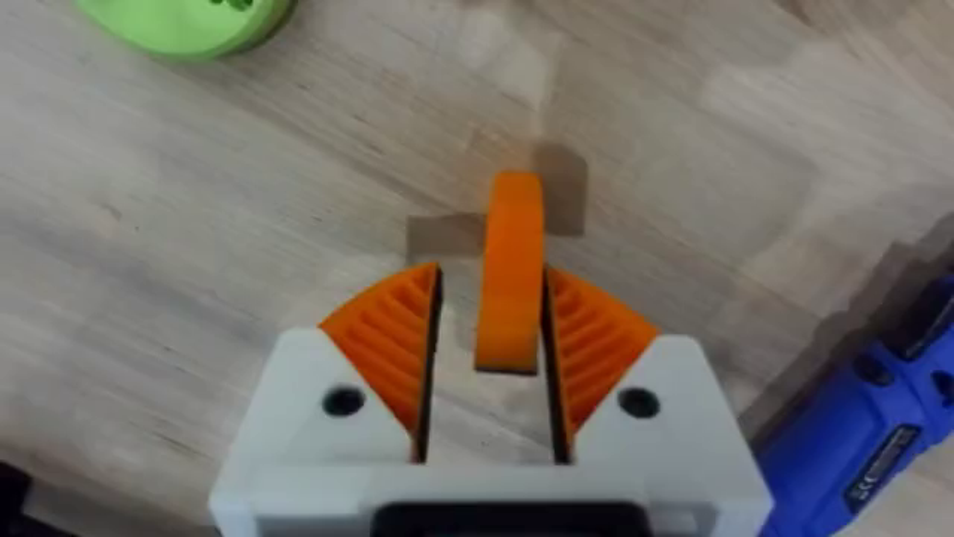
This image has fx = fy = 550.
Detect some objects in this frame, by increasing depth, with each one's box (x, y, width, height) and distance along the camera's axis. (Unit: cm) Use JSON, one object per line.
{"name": "black plastic part", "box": [881, 280, 73, 82], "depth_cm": 22.5}
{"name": "blue power tool", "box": [757, 273, 197, 264], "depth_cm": 23.2}
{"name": "black plastic part", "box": [854, 354, 40, 32], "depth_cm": 23.7}

